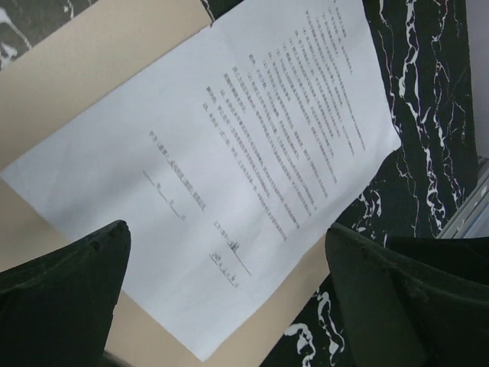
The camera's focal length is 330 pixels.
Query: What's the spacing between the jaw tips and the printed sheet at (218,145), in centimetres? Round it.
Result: 10 centimetres.
